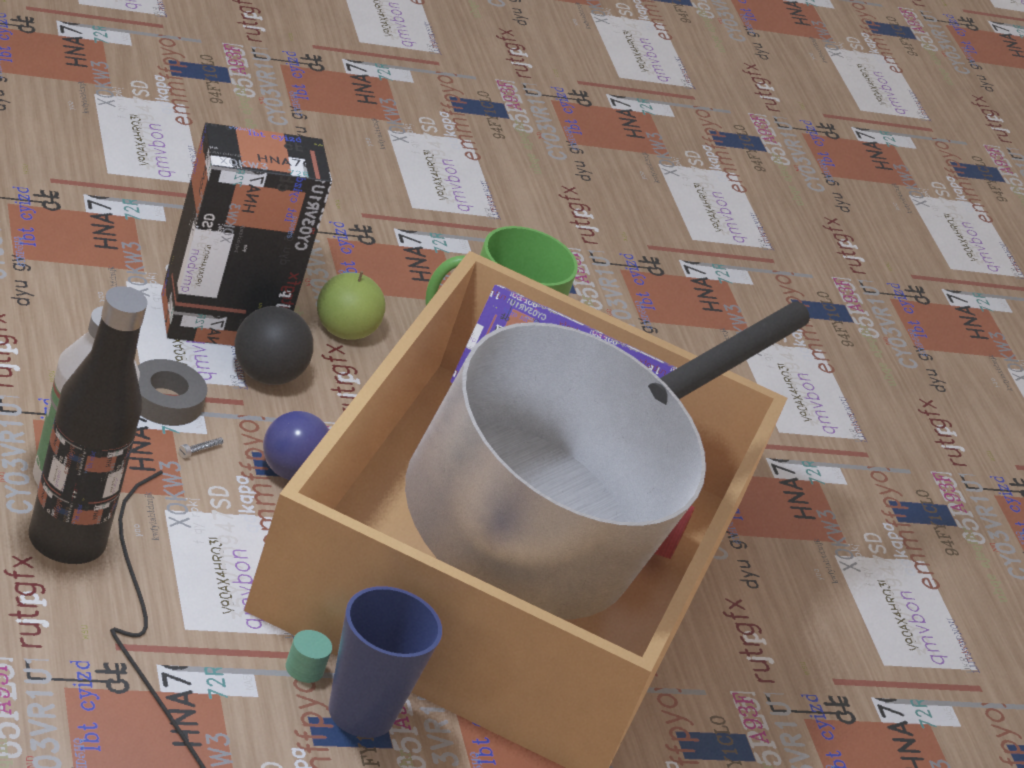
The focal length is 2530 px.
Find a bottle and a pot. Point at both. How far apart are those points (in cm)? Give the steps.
Bottle: at (92, 439), depth ≈ 183.3 cm
Pot: at (571, 453), depth ≈ 201.7 cm
Offset in the image plane ≈ 35.2 cm
Depth offset = 201.7 - 183.3 = 18.4 cm
Distance = sqrt(offset in the image plane^2 + depth offset^2) = sqrt(35.2^2 + 18.4^2) = 39.7 cm
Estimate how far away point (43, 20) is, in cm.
249.7
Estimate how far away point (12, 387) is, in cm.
204.7
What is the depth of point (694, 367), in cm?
196.8
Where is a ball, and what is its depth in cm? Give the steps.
Location: (292, 441)
Opposite edges: (269, 465), (310, 413)
Apparent size = sqrt((310 - 269)^2 + (465 - 413)^2) = 66 px
Actual size ≈ 5.3 cm
Distance from the camera = focal length * actual size / apparent size = 2530 * 5.3 / 66 = 203.2 cm
